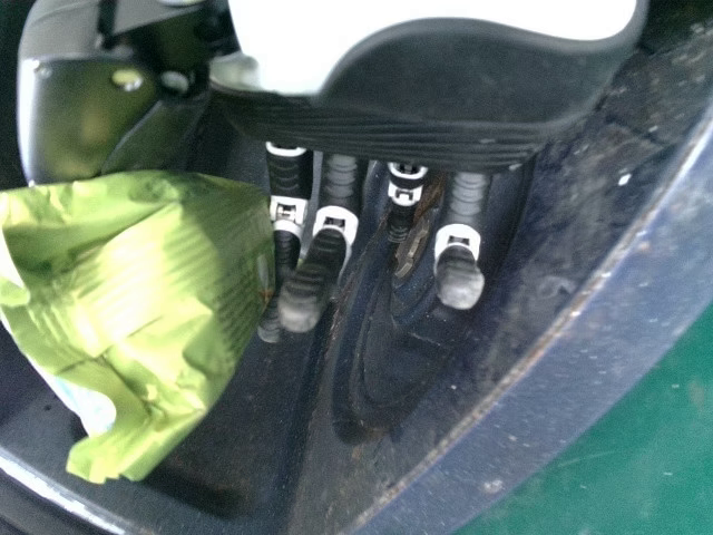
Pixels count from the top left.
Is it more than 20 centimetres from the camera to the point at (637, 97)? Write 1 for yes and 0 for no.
0
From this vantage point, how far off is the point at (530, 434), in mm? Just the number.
107
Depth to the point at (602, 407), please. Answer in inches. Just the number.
3.9
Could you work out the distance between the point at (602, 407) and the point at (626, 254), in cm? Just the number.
4.9
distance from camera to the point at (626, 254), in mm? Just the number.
82
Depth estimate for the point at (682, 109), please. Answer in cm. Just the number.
7.4
